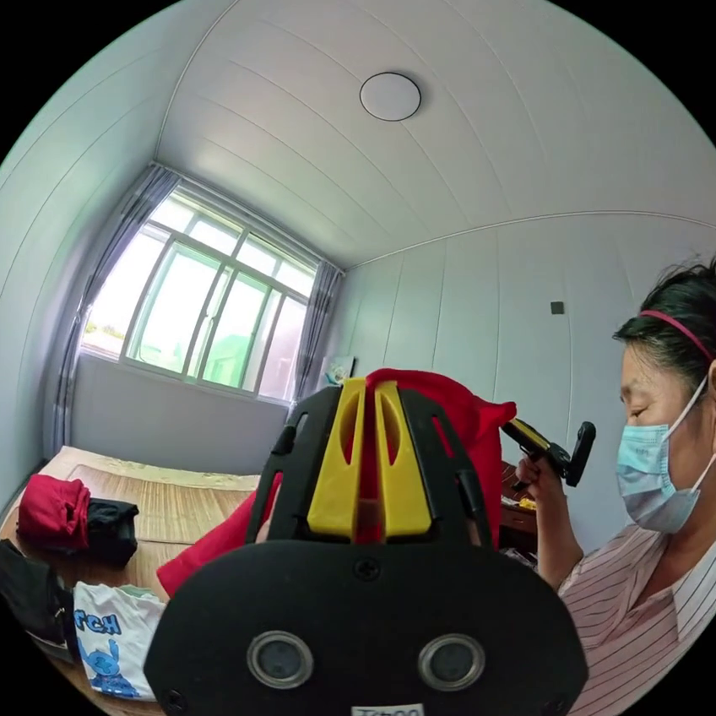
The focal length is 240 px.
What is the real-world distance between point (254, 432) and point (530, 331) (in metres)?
2.888

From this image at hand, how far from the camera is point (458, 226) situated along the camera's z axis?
2097 mm

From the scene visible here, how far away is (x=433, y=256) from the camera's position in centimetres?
235.5

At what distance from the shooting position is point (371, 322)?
268.7 centimetres

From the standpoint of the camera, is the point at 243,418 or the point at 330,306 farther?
the point at 330,306

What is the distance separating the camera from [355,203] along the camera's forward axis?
215.0 centimetres

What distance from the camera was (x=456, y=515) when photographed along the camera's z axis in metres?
0.056

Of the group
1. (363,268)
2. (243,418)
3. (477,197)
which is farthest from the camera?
(363,268)

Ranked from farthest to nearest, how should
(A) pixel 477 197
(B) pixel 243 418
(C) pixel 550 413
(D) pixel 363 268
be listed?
1. (D) pixel 363 268
2. (B) pixel 243 418
3. (A) pixel 477 197
4. (C) pixel 550 413

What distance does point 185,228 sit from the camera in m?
2.063

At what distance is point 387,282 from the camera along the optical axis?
8.894 ft

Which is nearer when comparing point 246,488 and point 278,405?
point 246,488

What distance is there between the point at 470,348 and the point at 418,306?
0.728m

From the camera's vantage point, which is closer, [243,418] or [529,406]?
[529,406]

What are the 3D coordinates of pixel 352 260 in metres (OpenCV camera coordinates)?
(-0.081, -1.322, 3.104)

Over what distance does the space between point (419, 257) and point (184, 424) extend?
3039 mm

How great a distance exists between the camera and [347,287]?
3211 mm

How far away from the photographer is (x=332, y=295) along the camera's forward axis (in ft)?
10.373

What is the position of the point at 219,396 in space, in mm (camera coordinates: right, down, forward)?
(-1486, 378, 2276)

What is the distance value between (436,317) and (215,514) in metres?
2.279

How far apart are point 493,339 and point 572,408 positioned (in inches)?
31.33

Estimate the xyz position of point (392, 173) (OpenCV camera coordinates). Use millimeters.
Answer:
(272, -1601, 1712)

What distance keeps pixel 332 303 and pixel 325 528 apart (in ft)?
10.582
